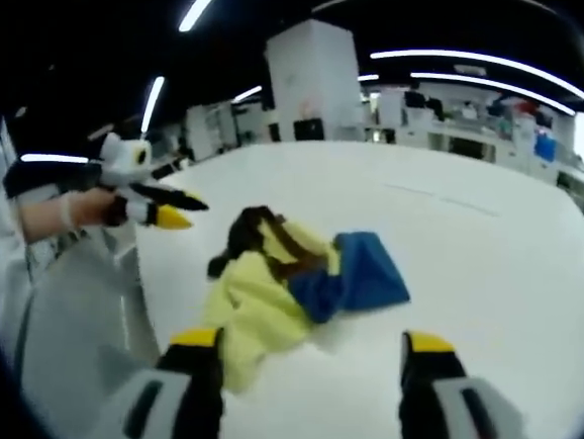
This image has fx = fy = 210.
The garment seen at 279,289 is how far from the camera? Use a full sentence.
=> Along the camera's viewing axis, the garment seen at 279,289 is 22.7 cm out.
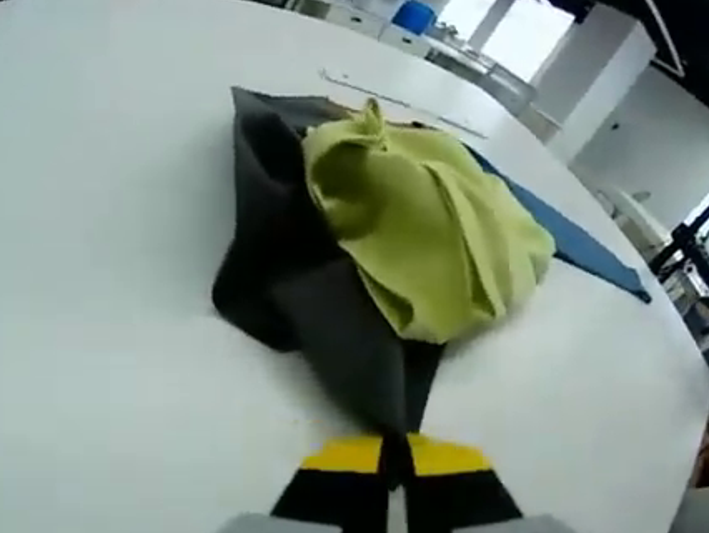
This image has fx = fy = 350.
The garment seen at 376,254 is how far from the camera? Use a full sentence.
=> Along the camera's viewing axis, the garment seen at 376,254 is 16.4 cm out.
